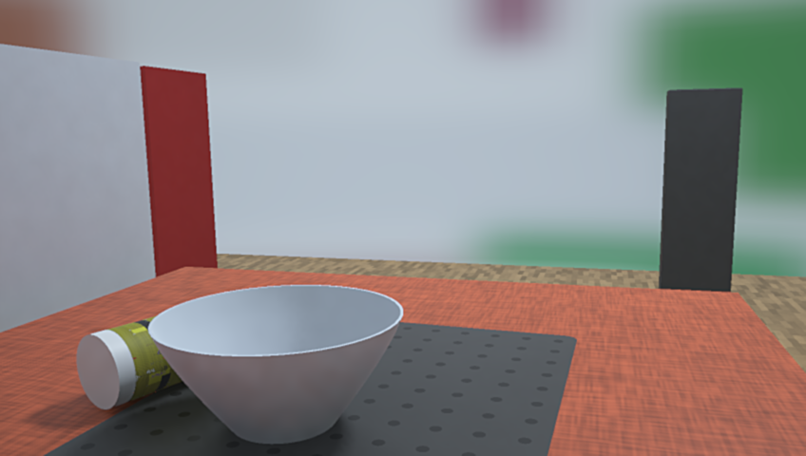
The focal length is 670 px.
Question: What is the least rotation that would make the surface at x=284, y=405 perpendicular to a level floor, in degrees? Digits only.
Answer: 33

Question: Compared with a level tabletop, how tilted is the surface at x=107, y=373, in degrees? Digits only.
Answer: 90

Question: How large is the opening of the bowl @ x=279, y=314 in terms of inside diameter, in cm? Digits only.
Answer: 19

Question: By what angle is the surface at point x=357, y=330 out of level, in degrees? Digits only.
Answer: 59

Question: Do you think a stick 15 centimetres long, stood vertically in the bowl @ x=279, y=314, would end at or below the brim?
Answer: no

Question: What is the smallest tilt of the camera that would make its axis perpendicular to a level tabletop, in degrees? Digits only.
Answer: 81

